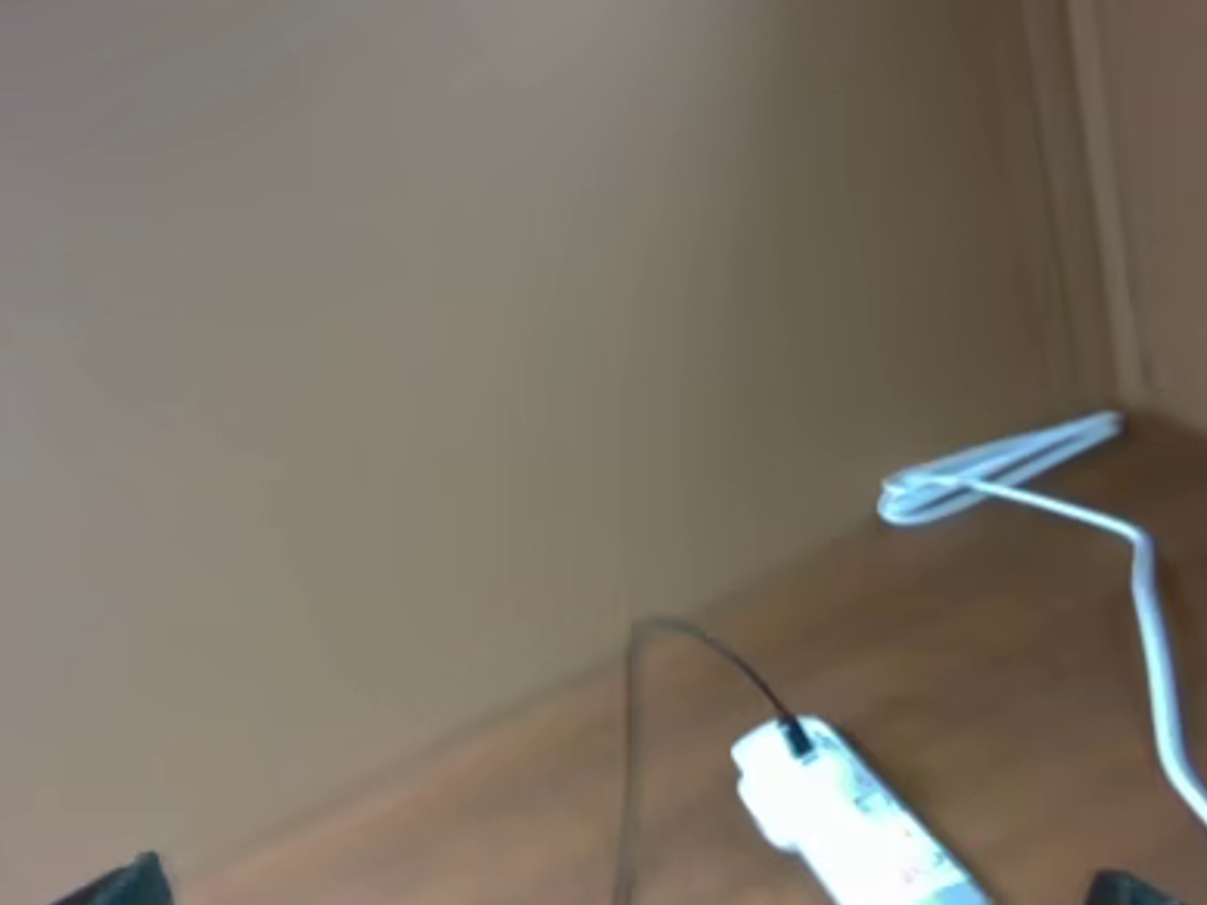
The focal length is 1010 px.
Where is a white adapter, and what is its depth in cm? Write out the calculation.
Position in the image: (829, 813)
Endpoints: (820, 879), (901, 807)
Size in the image = √((901 − 820)² + (879 − 807)²) = 108 px
Real size ≈ 6.6 cm
Depth = focal length × real size ÷ size in the image = 1010 × 6.6 ÷ 108 = 61.7 cm
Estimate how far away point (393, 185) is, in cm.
66.8
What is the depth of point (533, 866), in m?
0.715
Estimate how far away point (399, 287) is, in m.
0.697
